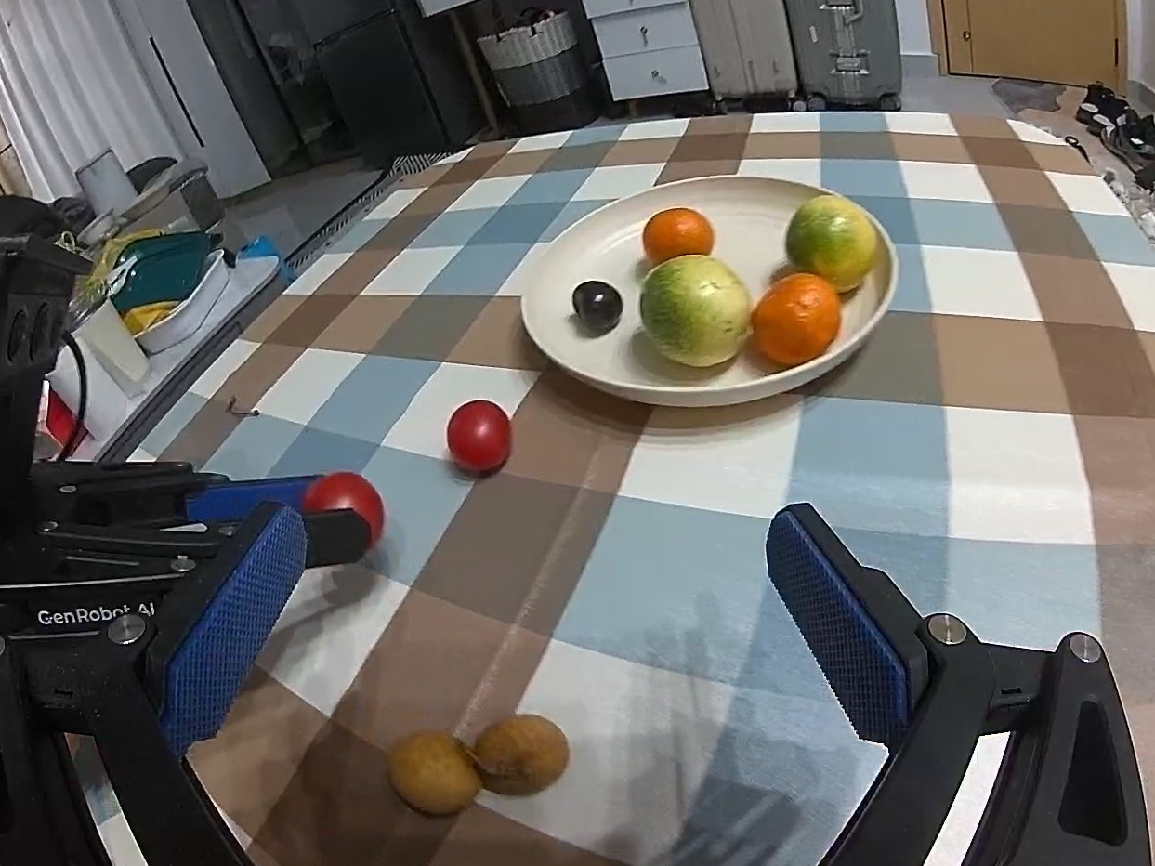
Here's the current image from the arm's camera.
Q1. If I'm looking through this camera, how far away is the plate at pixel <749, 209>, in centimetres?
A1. 33.4

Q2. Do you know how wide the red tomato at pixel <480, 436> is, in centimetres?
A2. 2.8

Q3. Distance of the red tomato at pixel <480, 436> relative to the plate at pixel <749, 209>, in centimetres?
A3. 22.3

